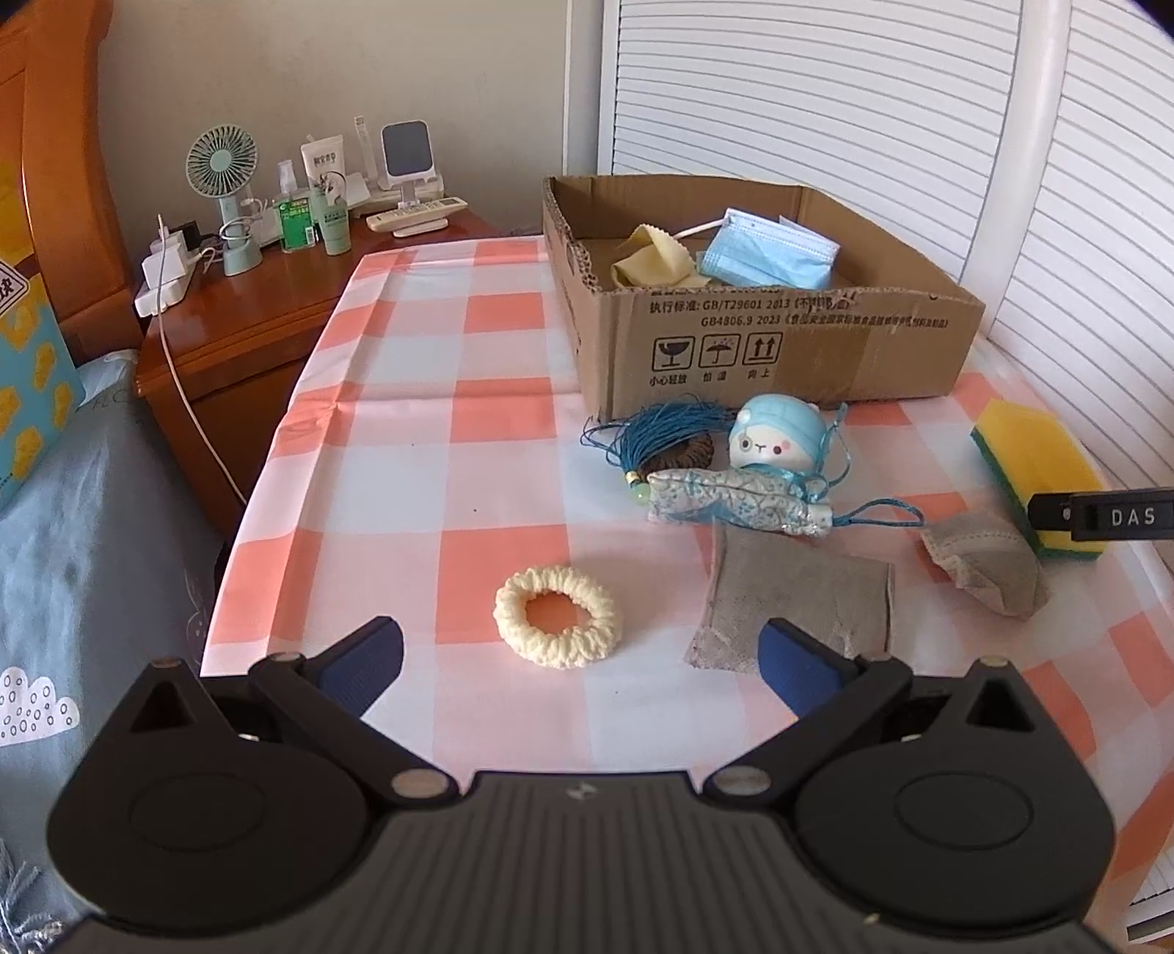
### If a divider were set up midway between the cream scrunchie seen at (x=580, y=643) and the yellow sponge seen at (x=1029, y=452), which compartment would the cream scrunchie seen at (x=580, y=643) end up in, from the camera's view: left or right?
left

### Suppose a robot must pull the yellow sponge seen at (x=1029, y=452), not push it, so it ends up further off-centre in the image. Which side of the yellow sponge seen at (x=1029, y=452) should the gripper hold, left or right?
right

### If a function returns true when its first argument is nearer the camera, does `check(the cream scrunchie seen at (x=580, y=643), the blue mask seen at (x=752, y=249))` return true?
yes

